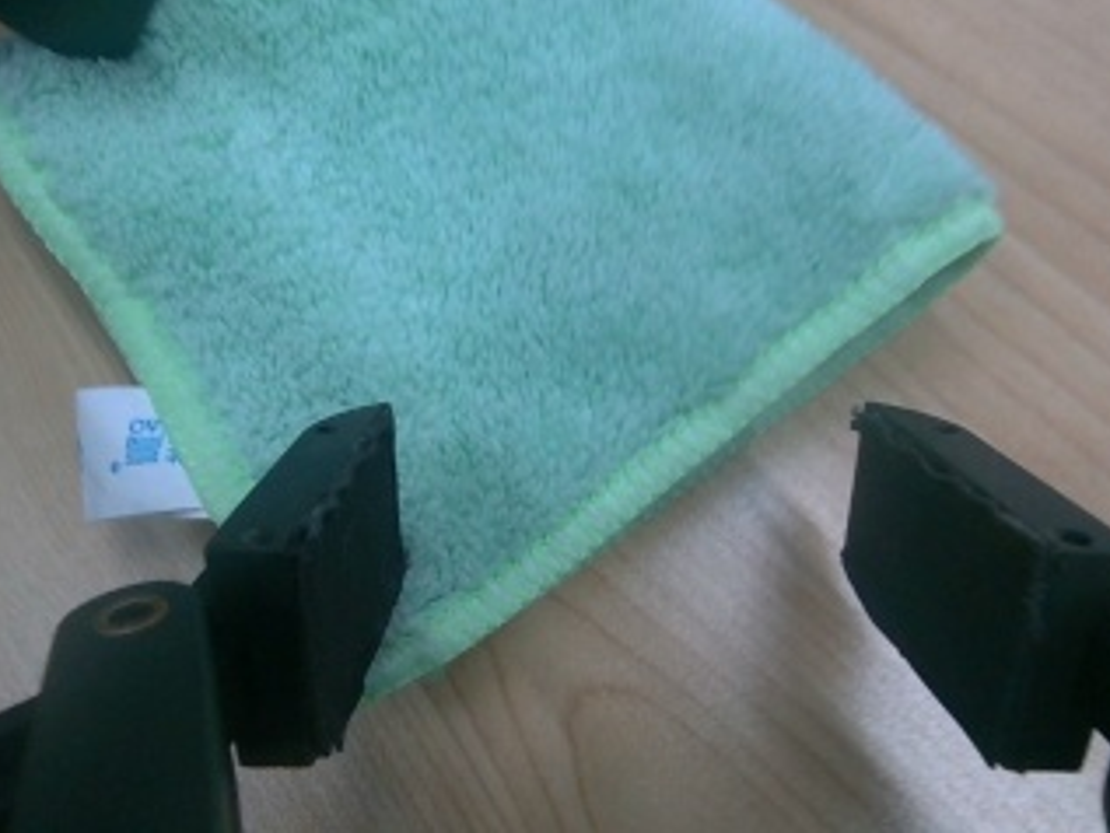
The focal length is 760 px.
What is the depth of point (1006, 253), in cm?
13.6
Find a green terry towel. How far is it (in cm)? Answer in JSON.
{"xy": [558, 218], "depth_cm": 11.0}
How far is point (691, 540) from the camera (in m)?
0.121
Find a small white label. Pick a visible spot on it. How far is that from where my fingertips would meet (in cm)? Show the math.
Where the fingertips would meet: at (619, 456), depth ≈ 11.2 cm
Small white label: at (134, 481), depth ≈ 9.7 cm
Forward = object depth - fingertip depth = 9.7 - 11.2 = -1.5 cm
Right of the fingertips ≈ -6.3 cm
Down from the fingertips ≈ 0.2 cm
Total distance = √(forward² + right² + down²) = √((-1.5)² + (-6.3)² + 0.2²) = 6.5 cm
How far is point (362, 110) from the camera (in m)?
0.135
